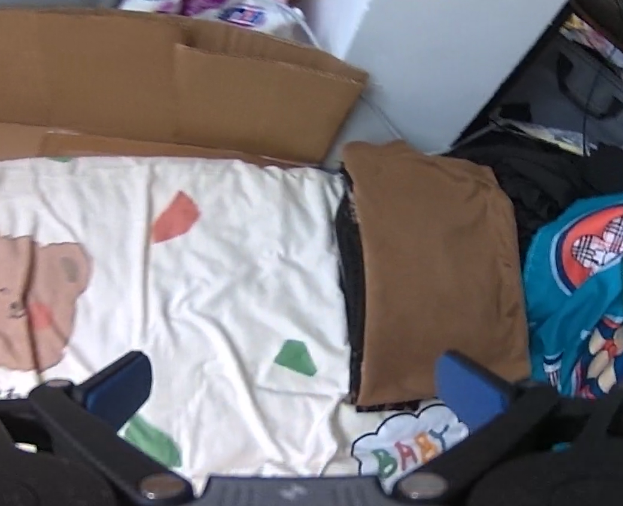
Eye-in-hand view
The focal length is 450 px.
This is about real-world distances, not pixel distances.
[INFO] pixel <174, 32> / pixel <573, 238> distance: 59.8 cm
[INFO] pixel <446, 238> depth (from camera): 57.6 cm
[INFO] range to pixel <174, 32>: 47.4 cm
[INFO] pixel <260, 49> distance from lens: 51.0 cm
[INFO] true distance pixel <260, 49> to pixel <446, 238>: 34.3 cm
